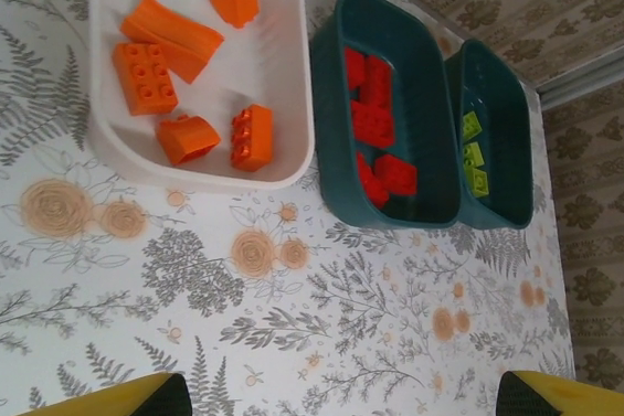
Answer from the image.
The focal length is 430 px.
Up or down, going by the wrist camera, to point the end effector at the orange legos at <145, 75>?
Up.
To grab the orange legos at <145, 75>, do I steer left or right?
Left.
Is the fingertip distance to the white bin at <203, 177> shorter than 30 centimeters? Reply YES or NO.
YES.
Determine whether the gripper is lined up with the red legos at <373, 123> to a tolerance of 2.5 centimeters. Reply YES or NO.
NO.
